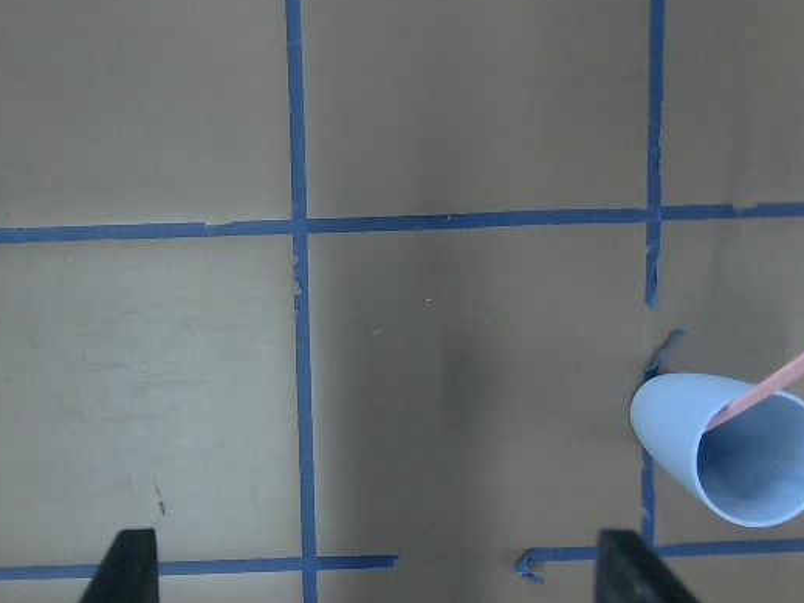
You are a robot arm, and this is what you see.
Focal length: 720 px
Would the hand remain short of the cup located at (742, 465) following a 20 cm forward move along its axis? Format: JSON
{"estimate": true}

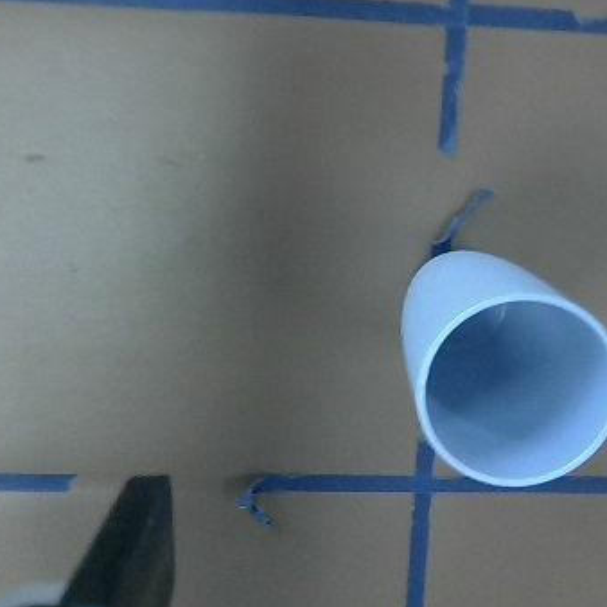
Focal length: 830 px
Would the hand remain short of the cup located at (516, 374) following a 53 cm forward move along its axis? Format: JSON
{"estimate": false}

